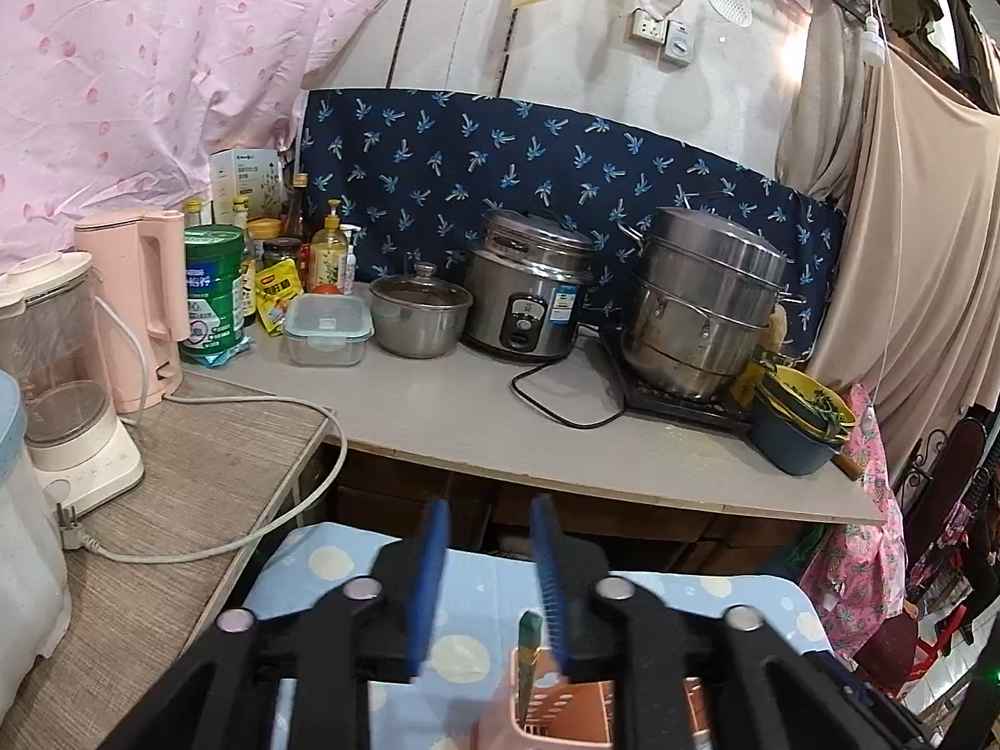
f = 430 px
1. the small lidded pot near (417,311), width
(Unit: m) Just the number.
0.174
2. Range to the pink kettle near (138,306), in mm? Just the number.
366
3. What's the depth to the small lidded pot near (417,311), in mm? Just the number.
709
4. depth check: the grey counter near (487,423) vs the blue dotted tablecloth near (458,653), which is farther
grey counter
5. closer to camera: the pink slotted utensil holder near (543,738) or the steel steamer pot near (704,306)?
pink slotted utensil holder
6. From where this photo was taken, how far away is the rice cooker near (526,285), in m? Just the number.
0.739
